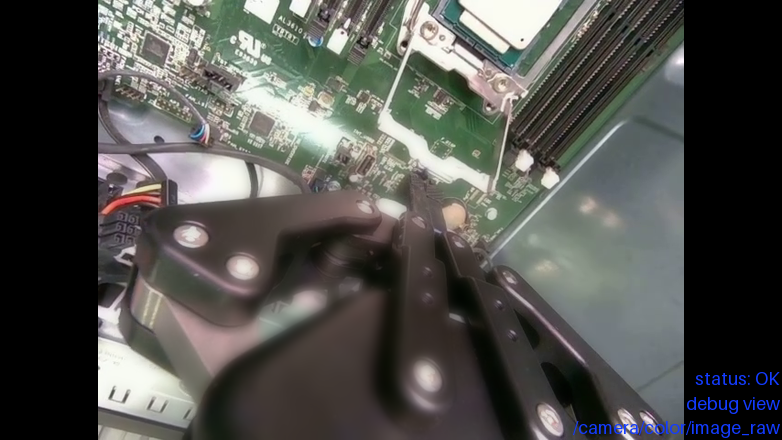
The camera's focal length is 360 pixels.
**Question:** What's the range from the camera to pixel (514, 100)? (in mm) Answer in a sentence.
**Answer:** Seen from the camera, pixel (514, 100) lies at a depth of 193 millimeters.

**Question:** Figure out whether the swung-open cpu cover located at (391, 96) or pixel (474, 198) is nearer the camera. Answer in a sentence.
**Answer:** Of pixel (474, 198) and the swung-open cpu cover located at (391, 96), the lower depth value goes to the swung-open cpu cover located at (391, 96).

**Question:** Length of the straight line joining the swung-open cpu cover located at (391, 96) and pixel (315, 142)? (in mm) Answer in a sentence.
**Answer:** Taking depth into account, the swung-open cpu cover located at (391, 96) and pixel (315, 142) are 49 millimeters apart.

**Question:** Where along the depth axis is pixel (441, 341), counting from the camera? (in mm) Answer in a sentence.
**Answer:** The camera's distance to pixel (441, 341) comes out to 75 millimeters.

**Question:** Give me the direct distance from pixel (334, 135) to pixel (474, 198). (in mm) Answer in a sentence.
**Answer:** Measured in 3D, the distance from pixel (334, 135) to pixel (474, 198) is 94 millimeters.

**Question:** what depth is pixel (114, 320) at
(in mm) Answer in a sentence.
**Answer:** Pixel (114, 320) appears at a camera distance of 161 millimeters.

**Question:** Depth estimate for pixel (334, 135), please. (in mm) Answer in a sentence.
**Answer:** Along the camera's viewing axis, pixel (334, 135) is 201 millimeters out.

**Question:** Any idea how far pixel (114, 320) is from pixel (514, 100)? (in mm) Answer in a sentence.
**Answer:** A string stretched from pixel (114, 320) to pixel (514, 100) would measure 221 millimeters.

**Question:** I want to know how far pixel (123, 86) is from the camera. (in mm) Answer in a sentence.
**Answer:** The camera's distance to pixel (123, 86) comes out to 183 millimeters.

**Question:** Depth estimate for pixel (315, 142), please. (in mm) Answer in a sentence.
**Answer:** Judging by eye, pixel (315, 142) is 203 millimeters from the camera.

